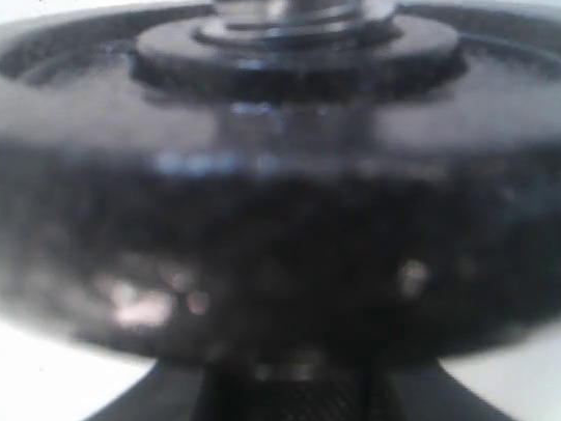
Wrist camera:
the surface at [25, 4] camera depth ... 193 millimeters
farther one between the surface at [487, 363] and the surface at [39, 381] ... The surface at [39, 381]
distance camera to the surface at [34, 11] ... 191 millimeters
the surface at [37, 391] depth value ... 208 millimeters
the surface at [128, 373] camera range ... 193 millimeters
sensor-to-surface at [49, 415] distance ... 207 millimeters
